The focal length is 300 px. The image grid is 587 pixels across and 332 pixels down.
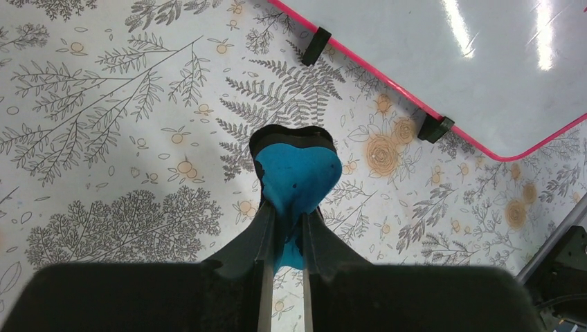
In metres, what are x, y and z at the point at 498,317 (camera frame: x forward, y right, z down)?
(0.031, 0.021, 0.016)

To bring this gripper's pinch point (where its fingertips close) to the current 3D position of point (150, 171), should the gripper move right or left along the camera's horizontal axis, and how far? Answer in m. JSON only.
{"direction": "left", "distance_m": 0.110}

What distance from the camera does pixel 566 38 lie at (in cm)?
24.4

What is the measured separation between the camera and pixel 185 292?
0.107 ft

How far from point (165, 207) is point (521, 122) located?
34.5cm

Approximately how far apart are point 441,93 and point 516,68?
63mm

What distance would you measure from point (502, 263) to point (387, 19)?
32.5 centimetres

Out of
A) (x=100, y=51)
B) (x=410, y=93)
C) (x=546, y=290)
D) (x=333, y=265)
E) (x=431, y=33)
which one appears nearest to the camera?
(x=333, y=265)

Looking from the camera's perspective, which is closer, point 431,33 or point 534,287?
point 431,33

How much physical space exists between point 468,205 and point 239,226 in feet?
0.901

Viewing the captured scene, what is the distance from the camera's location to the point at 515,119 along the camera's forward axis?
0.971 feet

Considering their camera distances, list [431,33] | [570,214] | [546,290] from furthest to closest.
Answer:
1. [570,214]
2. [546,290]
3. [431,33]

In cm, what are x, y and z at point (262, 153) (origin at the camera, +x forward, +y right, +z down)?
(12.0, -1.3, -0.6)

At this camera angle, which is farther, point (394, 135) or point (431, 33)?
point (394, 135)

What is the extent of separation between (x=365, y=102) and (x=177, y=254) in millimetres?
229

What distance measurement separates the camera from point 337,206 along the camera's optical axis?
11.38 inches

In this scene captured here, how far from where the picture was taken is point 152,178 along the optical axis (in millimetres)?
231

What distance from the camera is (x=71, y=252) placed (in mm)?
209

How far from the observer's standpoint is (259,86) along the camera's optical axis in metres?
0.269

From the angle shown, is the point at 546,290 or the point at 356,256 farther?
the point at 546,290

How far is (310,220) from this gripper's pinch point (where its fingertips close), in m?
0.037

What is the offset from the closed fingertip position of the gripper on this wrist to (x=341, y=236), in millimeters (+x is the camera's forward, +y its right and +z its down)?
(139, 48, 47)

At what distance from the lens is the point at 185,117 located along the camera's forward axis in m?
0.244

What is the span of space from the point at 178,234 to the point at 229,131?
0.308ft

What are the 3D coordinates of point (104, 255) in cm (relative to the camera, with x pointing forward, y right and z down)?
(21.6, -13.9, 6.4)

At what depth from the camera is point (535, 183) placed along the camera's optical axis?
40.2 centimetres

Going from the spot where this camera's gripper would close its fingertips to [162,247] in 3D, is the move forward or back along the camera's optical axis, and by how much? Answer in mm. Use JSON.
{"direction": "forward", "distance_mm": 81}
